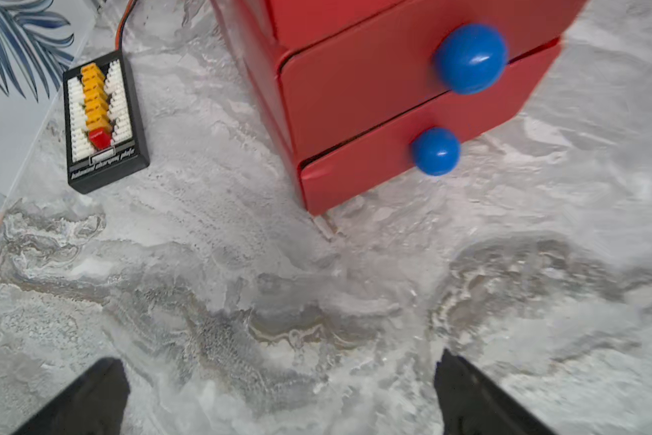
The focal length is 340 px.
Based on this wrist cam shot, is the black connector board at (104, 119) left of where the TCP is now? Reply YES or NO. YES
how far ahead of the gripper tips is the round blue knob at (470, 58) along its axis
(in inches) 4.1 inches
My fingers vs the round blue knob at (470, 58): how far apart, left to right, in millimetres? right 88 millimetres
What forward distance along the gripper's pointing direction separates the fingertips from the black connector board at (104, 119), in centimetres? 25.0 centimetres
